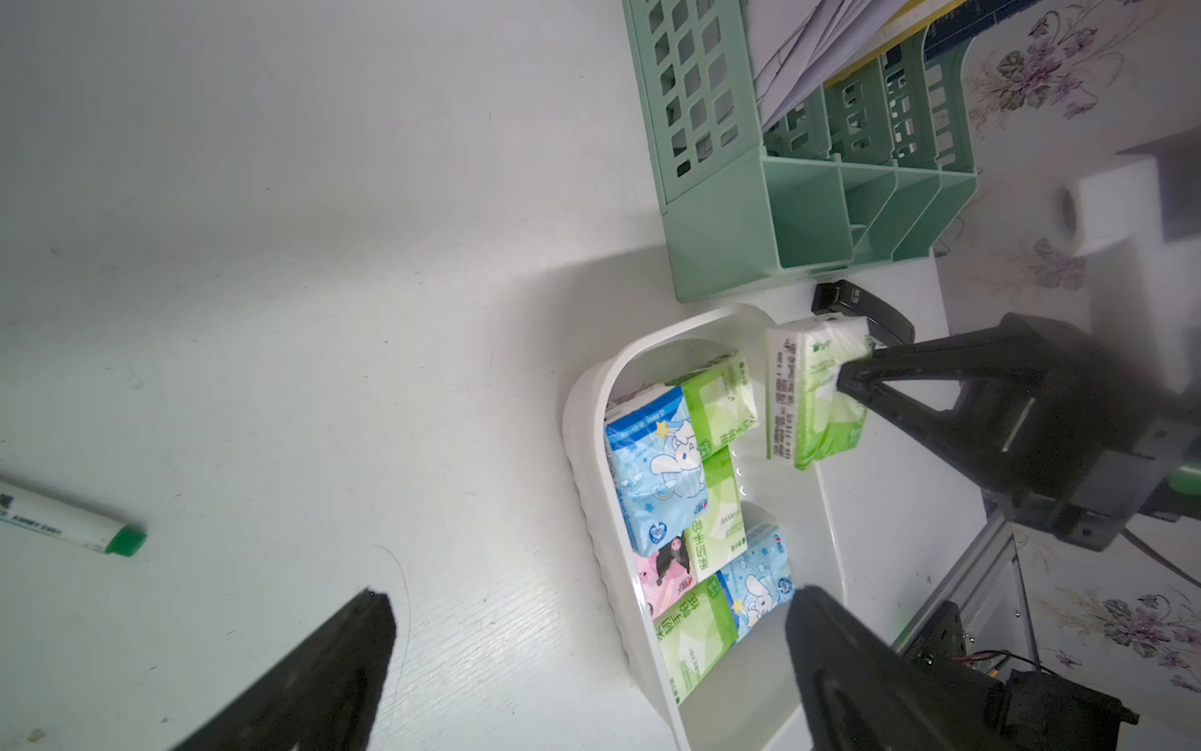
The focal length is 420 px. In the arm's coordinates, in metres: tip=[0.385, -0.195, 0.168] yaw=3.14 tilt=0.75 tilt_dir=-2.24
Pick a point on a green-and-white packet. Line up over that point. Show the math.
Green-and-white packet: at (812, 396)
Going straight down, the gripper lands at: (448, 494)
Gap right in the picture ≈ 0.157 m
Gap up in the picture ≈ 0.049 m
Picture right, in the arm's axes = (cos(yaw), sin(yaw)) = (cos(3.14), sin(3.14)) = (-1.000, 0.002)
Picture up, in the arm's axes = (-sin(yaw), cos(yaw)) = (-0.002, -1.000)
Move = gap right × picture right + gap up × picture up = 0.157 × (-1.000, 0.002) + 0.049 × (-0.002, -1.000) = (-0.157, -0.049) m
Goal = tip + move = (0.385, -0.195) + (-0.157, -0.049) = (0.228, -0.244) m
Length of the move = √((-0.157)² + (-0.049)²) = 0.164 m
Lined up before moving (within 0.02 m)? 0.164 ≥ 0.02, so no
